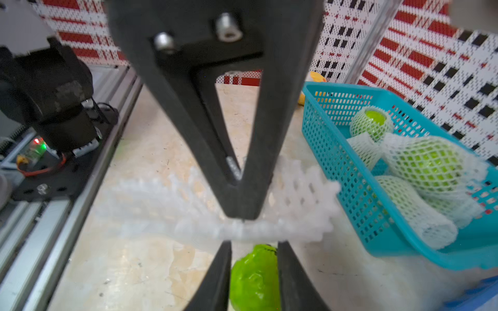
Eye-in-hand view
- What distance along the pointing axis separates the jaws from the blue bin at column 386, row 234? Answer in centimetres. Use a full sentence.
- Ignoring sideways offset, the blue bin at column 386, row 234 is ahead of the fingertips along the tool axis by 9.3 cm.
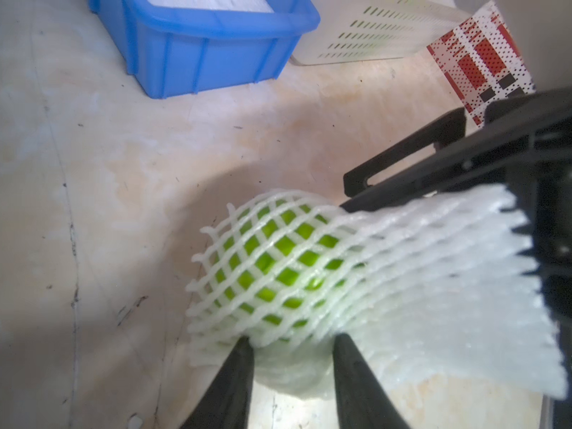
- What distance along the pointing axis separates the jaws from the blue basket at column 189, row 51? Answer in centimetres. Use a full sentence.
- Ignoring sideways offset, the blue basket at column 189, row 51 is ahead of the fingertips along the tool axis by 9.8 cm.
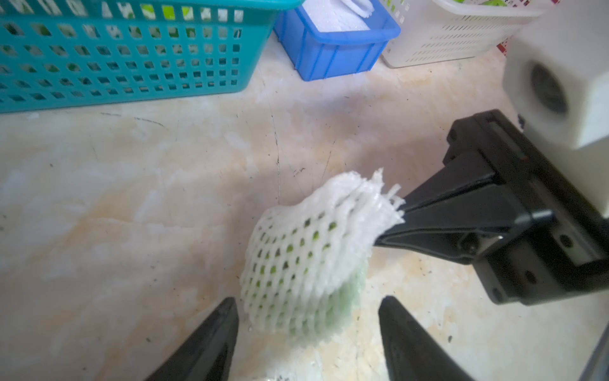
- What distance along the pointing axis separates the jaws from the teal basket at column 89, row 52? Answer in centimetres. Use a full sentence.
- Ignoring sideways offset, the teal basket at column 89, row 52 is ahead of the fingertips along the tool axis by 9.3 cm.
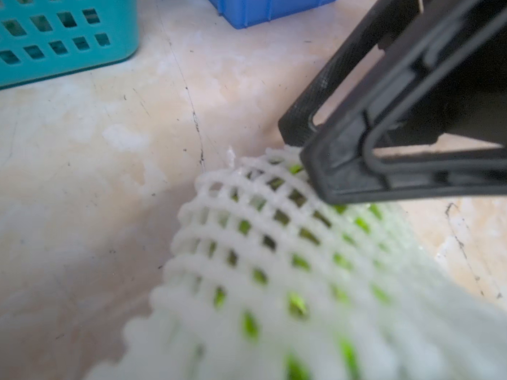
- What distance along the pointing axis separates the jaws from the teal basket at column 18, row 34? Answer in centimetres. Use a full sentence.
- Ignoring sideways offset, the teal basket at column 18, row 34 is ahead of the fingertips along the tool axis by 7.3 cm.
